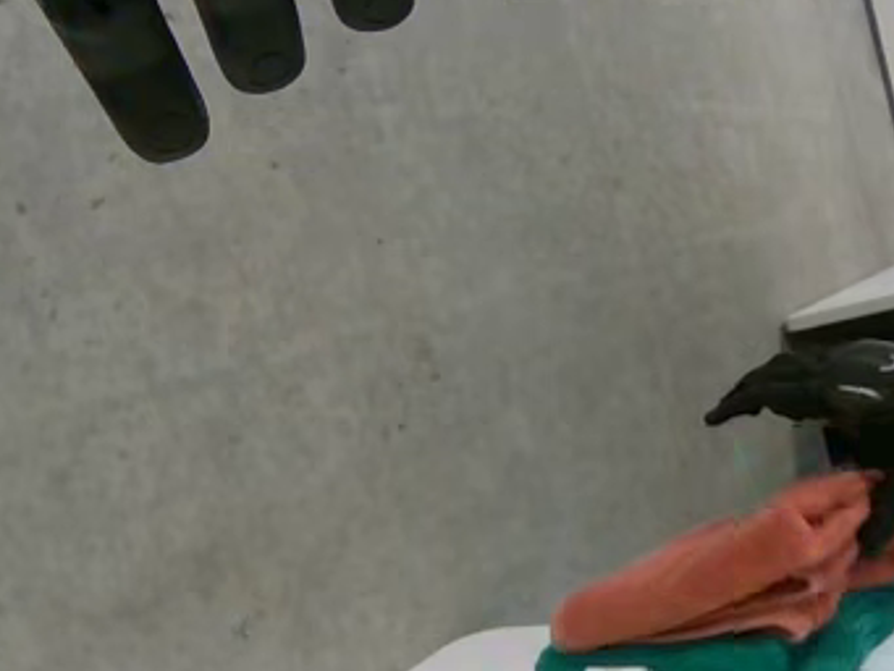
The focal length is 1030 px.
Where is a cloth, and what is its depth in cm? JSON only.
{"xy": [779, 567], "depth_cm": 60.5}
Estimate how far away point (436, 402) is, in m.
1.03
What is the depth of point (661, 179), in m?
1.52
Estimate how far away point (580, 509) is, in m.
1.20
